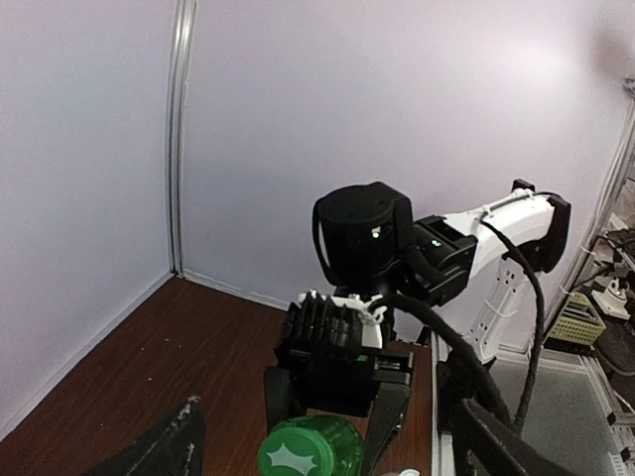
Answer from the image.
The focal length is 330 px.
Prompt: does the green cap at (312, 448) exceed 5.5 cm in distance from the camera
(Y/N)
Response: Y

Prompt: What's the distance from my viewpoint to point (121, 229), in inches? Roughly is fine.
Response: Roughly 26 in.

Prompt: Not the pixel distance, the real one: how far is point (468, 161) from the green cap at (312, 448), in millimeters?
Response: Around 640 mm.

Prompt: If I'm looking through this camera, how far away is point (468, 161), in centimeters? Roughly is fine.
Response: I'd say 62 cm.

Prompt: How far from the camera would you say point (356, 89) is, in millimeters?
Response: 619 mm or so.

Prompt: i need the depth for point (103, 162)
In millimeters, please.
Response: Looks like 549 mm.

